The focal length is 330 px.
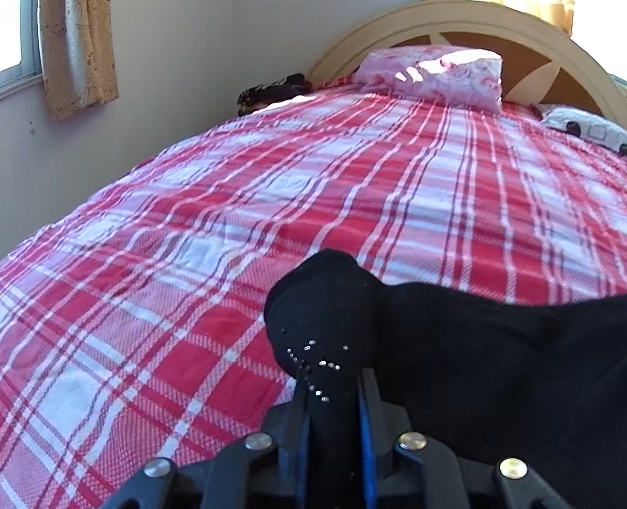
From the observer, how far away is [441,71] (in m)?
0.971

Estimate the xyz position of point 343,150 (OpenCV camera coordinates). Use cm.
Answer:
(4.4, -16.0, 48.7)

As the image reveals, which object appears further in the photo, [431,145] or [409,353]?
[431,145]

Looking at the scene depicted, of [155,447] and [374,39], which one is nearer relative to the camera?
[155,447]

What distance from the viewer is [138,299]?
0.221m

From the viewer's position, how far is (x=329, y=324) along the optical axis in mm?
114

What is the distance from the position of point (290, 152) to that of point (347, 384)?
1.424ft

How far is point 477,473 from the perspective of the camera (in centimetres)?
5.9

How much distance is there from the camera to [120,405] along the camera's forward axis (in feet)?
0.490

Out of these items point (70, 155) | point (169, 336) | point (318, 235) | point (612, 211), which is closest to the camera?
point (169, 336)

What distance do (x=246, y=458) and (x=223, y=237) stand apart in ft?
0.794

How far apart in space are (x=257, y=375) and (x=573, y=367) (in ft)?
0.566

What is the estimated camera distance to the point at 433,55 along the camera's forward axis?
1.012 m

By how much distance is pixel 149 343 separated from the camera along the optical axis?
188 mm

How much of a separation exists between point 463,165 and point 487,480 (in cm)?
46.2

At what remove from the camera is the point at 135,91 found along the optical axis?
45.06 inches

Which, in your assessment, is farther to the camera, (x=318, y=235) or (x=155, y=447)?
(x=318, y=235)

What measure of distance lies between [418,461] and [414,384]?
0.195 feet

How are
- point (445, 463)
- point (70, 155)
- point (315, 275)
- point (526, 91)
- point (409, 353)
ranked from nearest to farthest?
point (445, 463), point (409, 353), point (315, 275), point (70, 155), point (526, 91)

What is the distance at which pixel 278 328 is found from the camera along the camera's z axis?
124 millimetres

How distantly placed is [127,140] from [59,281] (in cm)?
120.9

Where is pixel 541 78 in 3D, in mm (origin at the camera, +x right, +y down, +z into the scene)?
(1057, -895, 1140)

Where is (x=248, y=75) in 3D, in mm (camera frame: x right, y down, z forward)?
(-390, -1062, 1715)
